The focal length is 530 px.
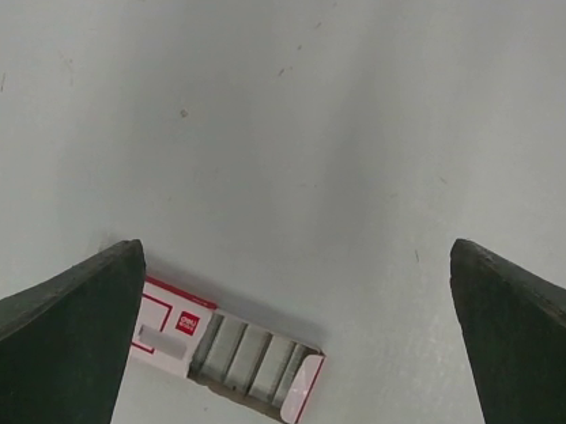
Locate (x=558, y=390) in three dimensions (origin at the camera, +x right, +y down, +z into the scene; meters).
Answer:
(0.046, 0.030, 0.087)

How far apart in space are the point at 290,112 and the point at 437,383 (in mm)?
159

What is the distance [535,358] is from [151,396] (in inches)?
9.20

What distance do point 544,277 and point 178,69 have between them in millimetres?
218

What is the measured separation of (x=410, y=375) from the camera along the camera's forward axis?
0.895 feet

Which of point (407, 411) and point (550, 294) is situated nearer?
point (550, 294)

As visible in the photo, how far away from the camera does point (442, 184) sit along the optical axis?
270 millimetres

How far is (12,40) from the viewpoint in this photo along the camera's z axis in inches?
11.50

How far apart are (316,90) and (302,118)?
0.017 metres

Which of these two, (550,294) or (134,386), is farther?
(134,386)

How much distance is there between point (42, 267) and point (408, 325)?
197mm

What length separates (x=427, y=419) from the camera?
27.2cm

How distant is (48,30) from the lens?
0.951ft

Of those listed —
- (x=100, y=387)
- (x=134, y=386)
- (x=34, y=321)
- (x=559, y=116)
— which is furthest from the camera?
(x=134, y=386)

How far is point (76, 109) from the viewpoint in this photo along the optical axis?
28.9 cm

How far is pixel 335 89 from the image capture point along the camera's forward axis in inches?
10.83

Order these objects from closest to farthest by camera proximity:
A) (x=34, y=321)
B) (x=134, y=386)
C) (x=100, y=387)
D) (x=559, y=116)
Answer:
1. (x=34, y=321)
2. (x=100, y=387)
3. (x=559, y=116)
4. (x=134, y=386)

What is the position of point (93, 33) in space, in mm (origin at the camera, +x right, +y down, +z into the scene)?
(-103, -97, 287)

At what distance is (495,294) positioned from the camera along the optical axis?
11.3cm

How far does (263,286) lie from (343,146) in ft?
0.276

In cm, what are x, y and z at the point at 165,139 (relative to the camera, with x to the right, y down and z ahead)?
(-6.2, -3.9, 28.4)

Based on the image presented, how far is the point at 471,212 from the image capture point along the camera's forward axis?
269 millimetres
